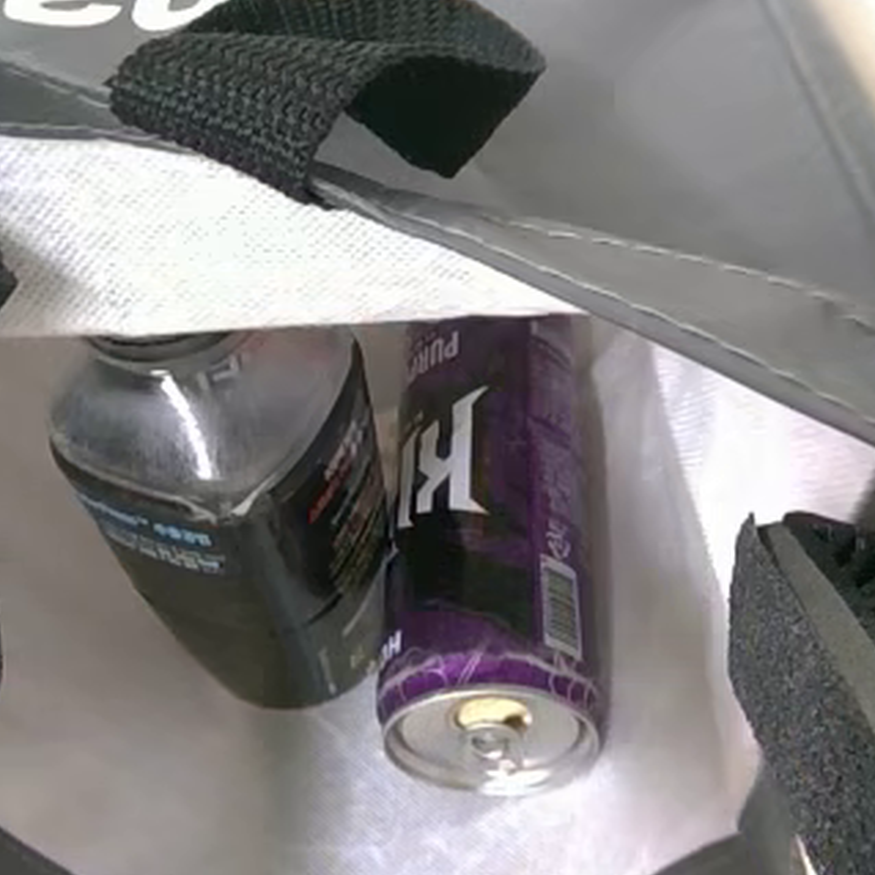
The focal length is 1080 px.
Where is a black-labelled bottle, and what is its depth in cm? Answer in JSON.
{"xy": [234, 511], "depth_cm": 24.1}
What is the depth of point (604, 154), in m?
0.180
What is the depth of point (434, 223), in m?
0.137
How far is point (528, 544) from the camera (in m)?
0.283
